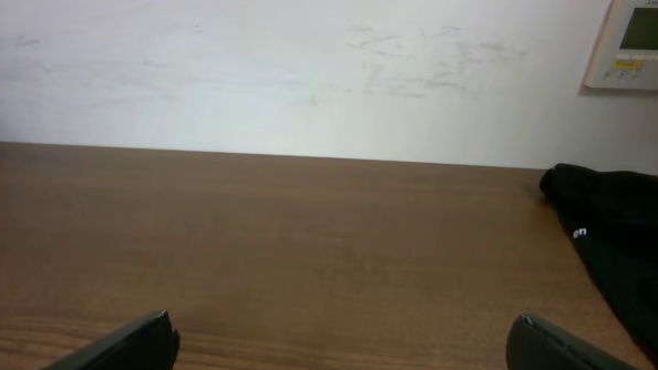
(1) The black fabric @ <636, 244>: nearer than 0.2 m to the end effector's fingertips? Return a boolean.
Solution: false
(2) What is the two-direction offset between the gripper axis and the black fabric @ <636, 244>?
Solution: right 0.323 m, then down 0.137 m
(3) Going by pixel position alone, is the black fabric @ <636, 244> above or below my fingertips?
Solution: above
